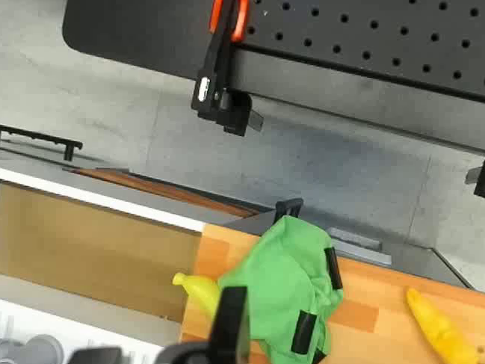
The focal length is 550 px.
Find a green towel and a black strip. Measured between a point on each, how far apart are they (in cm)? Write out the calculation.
Green towel: at (282, 272), depth ≈ 61.1 cm
Black strip: at (305, 319), depth ≈ 57.8 cm
Gap across the image ≈ 5.5 cm
Depth gap = 61.1 − 57.8 = 3.3 cm
Straight-line distance = √(gap across the image² + depth gap²) = √(5.5² + 3.3²) = 6.4 cm
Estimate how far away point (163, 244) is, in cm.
75.9
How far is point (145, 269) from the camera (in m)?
0.77
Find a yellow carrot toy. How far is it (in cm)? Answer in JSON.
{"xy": [448, 341], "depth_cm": 57.5}
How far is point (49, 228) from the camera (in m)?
0.78
